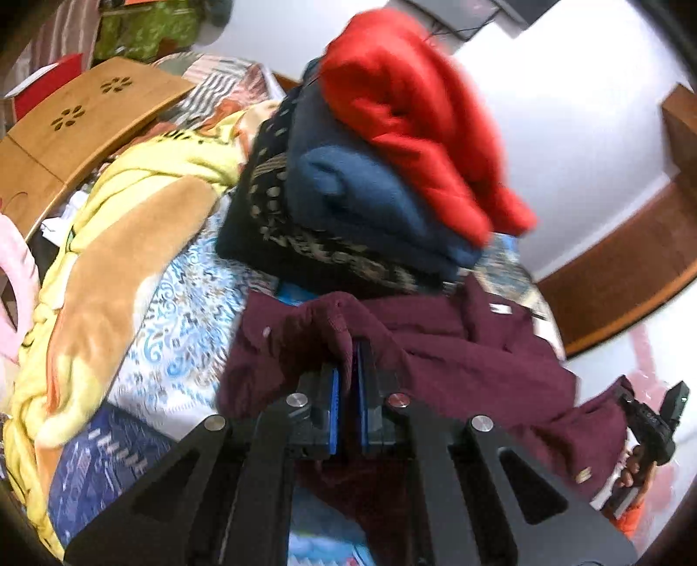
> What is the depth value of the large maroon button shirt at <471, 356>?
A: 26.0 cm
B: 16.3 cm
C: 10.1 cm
A
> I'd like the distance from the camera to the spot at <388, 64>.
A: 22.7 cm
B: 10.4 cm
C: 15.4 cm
B
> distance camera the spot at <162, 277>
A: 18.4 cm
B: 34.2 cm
A
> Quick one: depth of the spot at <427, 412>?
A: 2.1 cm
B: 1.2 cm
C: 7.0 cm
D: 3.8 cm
C
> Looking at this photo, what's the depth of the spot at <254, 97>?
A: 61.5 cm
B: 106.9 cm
A
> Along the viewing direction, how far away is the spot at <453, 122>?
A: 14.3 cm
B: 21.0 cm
A
